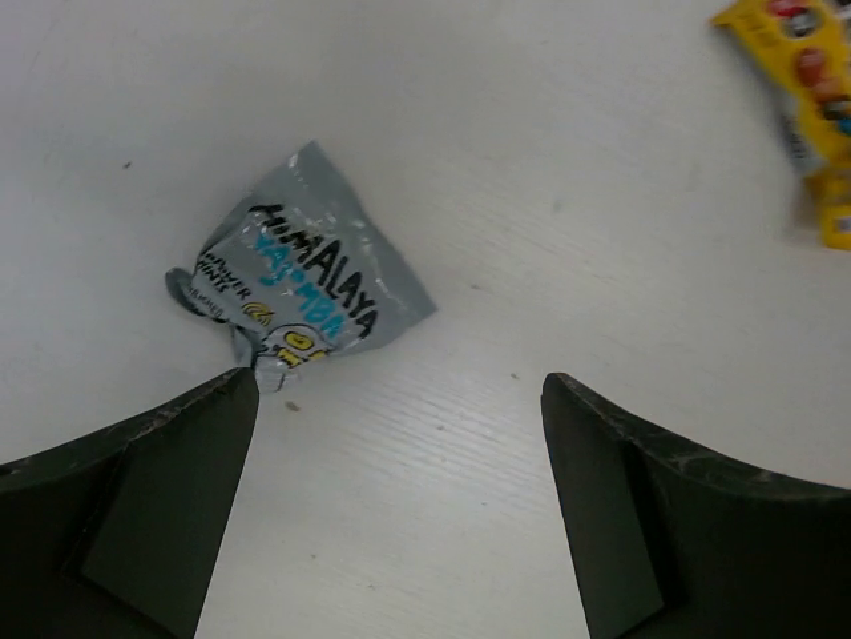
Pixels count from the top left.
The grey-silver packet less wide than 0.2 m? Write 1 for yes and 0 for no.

1

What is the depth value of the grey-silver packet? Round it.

Approximately 0.23 m.

